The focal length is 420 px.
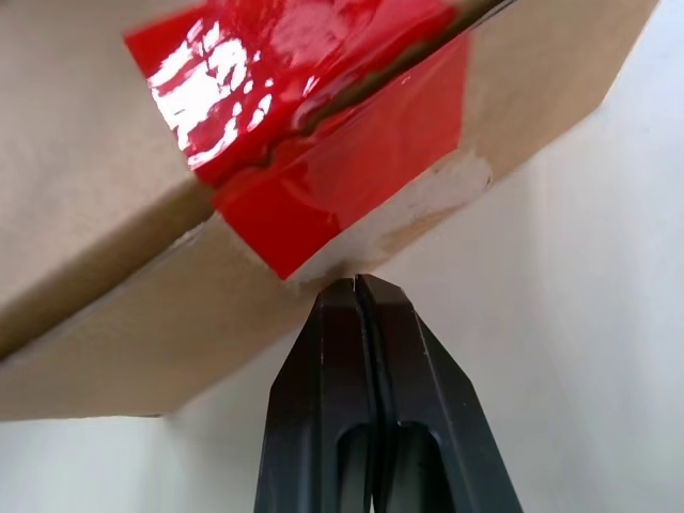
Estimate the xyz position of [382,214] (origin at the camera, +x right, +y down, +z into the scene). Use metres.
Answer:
(0.009, -0.008, 0.079)

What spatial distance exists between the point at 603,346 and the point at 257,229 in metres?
0.080

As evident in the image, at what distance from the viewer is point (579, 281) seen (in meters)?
0.097

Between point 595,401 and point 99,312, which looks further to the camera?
point 595,401

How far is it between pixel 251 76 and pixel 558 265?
0.268 ft

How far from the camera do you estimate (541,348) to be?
0.308 ft

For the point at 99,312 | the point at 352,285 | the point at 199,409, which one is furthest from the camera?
the point at 199,409

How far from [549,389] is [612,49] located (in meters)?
0.072

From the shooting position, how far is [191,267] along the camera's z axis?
61 mm

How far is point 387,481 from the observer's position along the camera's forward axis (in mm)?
62

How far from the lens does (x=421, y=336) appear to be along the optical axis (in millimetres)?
69

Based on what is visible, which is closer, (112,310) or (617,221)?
(112,310)

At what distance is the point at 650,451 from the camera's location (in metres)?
0.082

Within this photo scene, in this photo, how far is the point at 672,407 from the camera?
0.274 ft

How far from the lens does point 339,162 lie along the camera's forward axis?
6.1 centimetres

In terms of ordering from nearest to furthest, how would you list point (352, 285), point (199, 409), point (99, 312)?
point (99, 312), point (352, 285), point (199, 409)

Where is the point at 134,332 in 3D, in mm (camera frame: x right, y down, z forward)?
(-32, 12, 66)

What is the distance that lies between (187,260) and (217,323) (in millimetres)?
22

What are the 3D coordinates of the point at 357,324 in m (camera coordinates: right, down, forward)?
(0.004, 0.011, 0.069)

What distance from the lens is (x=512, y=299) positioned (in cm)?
9.9

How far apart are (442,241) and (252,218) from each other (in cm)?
6.1

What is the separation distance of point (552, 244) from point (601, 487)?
0.052 m
